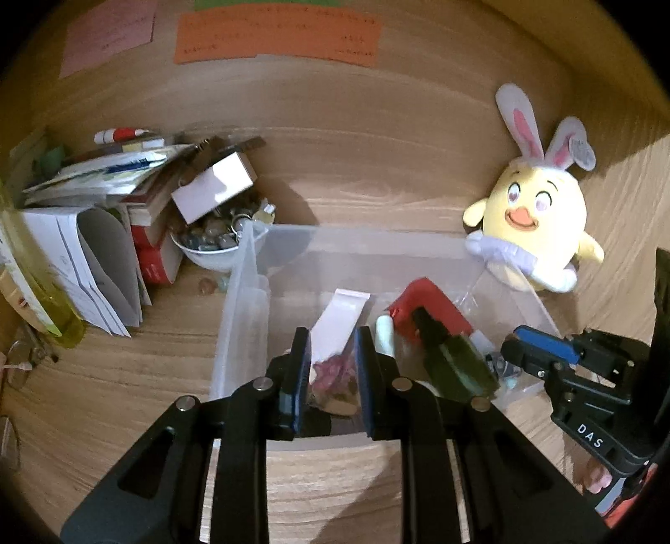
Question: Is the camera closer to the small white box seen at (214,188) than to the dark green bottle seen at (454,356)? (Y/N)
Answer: N

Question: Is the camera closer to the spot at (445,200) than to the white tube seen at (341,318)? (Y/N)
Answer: N

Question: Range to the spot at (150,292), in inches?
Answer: 8.7 in

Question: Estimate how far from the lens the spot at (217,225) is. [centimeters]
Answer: 21.0 cm

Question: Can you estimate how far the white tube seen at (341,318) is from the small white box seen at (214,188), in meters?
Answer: 0.158 m

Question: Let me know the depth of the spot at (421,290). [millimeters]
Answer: 232 mm

